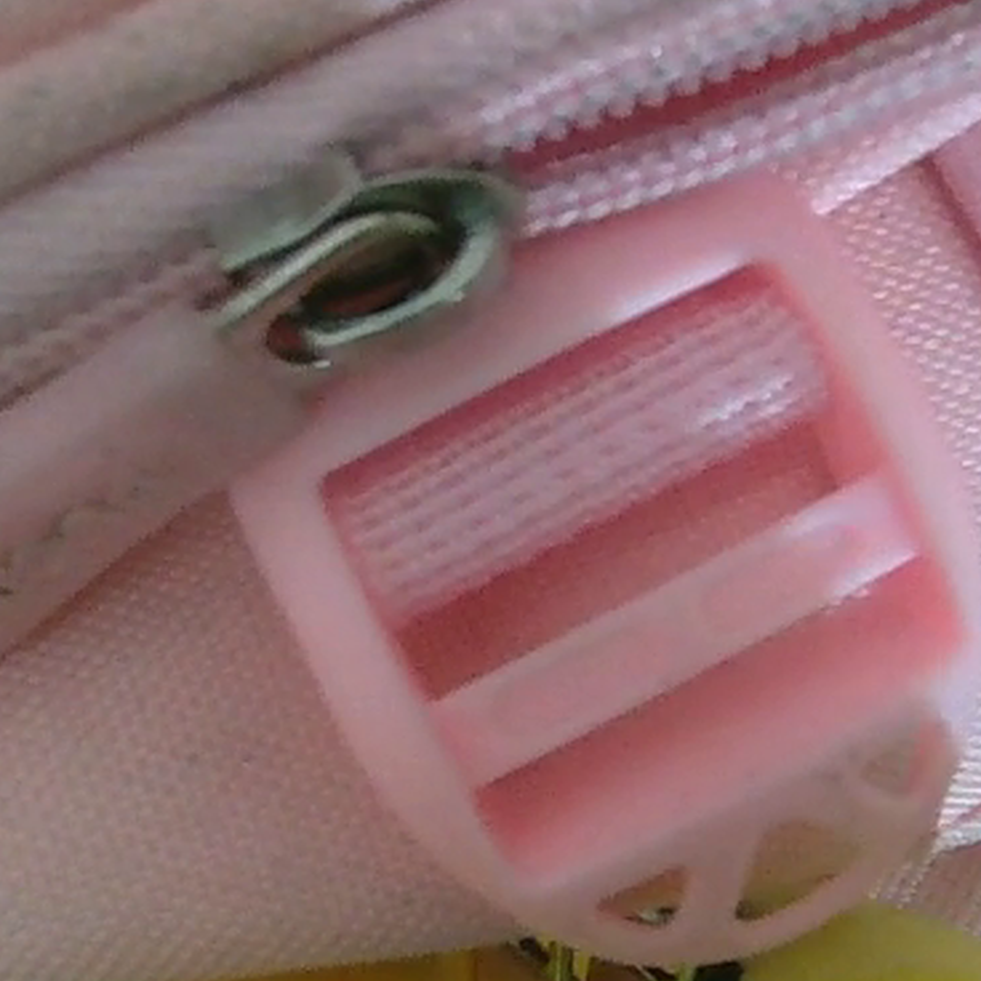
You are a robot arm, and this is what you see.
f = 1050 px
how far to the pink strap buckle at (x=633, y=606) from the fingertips Looks like 1.7 inches.
